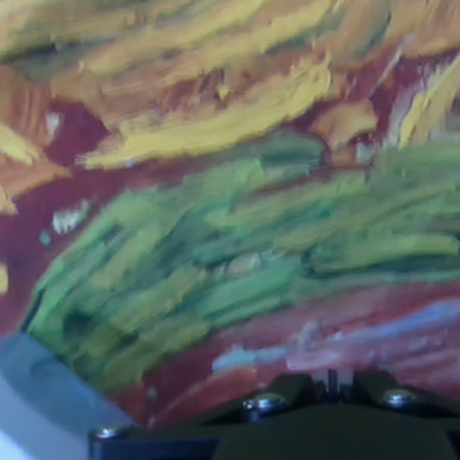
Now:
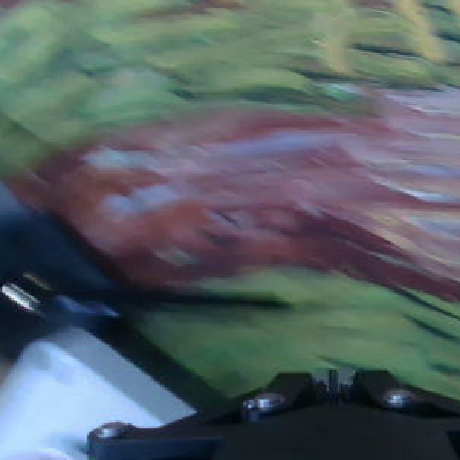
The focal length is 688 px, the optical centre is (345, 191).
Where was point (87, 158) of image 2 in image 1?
[212, 362]
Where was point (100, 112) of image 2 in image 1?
[223, 309]
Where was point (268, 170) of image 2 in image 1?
[427, 351]
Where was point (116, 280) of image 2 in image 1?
out of view
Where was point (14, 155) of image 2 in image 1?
[127, 371]
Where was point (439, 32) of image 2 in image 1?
out of view
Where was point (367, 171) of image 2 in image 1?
out of view
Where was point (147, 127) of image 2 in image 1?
[282, 319]
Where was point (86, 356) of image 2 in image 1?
out of view
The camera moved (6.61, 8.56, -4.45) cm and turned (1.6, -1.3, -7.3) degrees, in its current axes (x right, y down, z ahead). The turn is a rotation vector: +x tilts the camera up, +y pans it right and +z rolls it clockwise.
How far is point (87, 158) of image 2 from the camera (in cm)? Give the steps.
Match in image 1: (212, 362)
Lens distortion: small
With the camera's turn undone = (212, 362) rotated by (-1.6, 1.3, 7.3) degrees = (205, 364)
Shift in y = 364 - 158 = 206 px
Pixels from centre = 364 - 191 = 173 px
Depth = (focal length * move down - pixels from centre * move ahead) / shift = (688 * 8.56 - 173 * (-4.45)) / 206 = (5889.28 - (-769.85)) / 206 = 6659.13 / 206 = 32.3 cm
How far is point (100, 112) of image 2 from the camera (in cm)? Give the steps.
Match in image 1: (223, 309)
Lens distortion: small
With the camera's turn undone = (223, 309) rotated by (-1.6, 1.3, 7.3) degrees = (223, 313)
Shift in y = 313 - 112 = 201 px
Pixels from centre = 313 - 191 = 122 px
Depth = (focal length * move down - pixels from centre * move ahead) / shift = (688 * 8.56 - 122 * (-4.45)) / 201 = (5889.28 - (-542.9)) / 201 = 6432.18 / 201 = 32.0 cm
